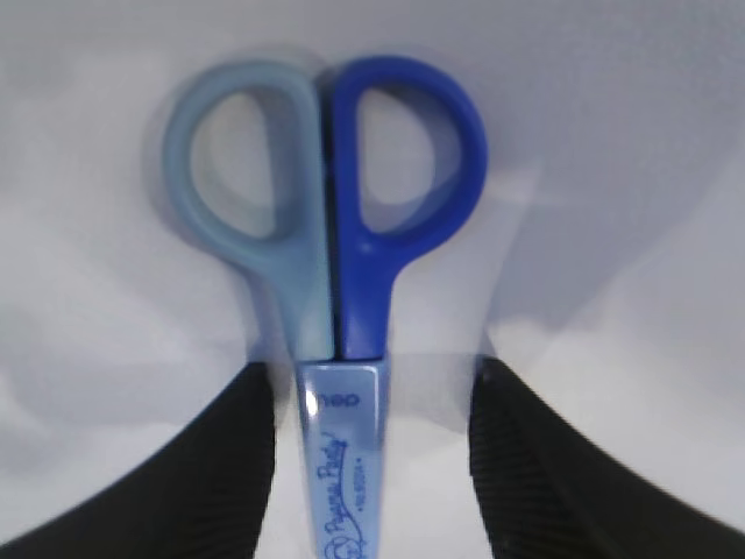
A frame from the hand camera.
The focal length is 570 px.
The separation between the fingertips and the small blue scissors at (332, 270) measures 3.0 centimeters.
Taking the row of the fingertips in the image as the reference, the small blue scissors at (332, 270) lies above it.
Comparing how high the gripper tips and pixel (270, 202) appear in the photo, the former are lower.
